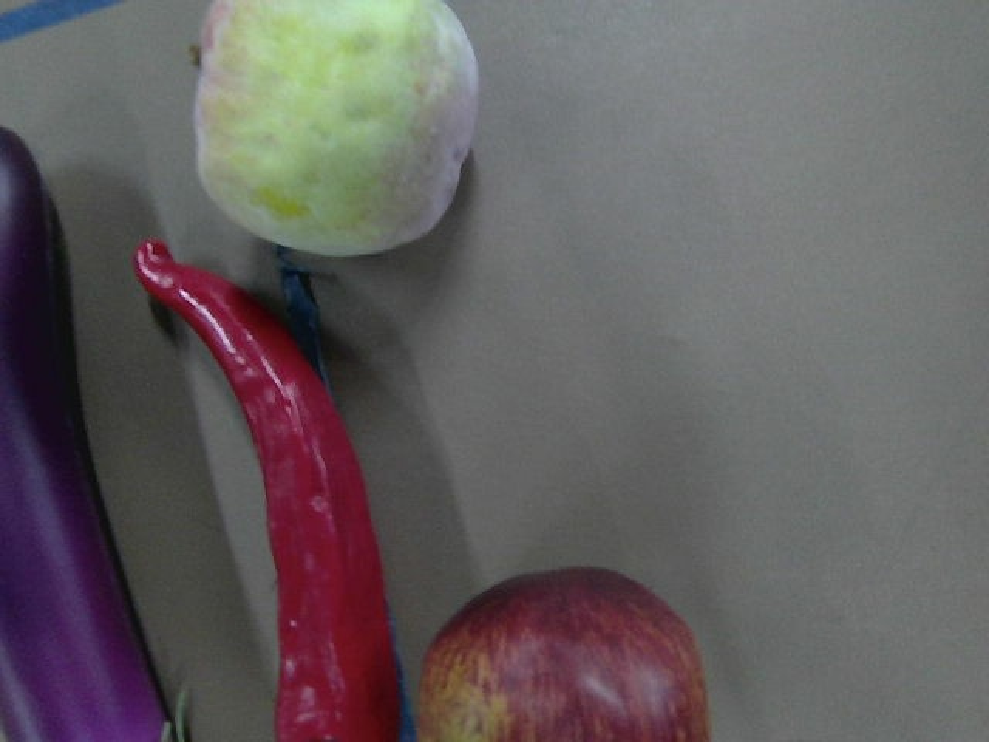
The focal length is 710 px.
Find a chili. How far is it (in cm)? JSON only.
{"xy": [311, 510], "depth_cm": 19.5}
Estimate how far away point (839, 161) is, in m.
0.214
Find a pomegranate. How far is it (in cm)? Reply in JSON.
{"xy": [563, 657], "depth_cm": 15.3}
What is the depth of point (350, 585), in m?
0.194
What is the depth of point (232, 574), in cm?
22.2
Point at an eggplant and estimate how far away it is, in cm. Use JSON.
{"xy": [48, 510], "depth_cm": 20.6}
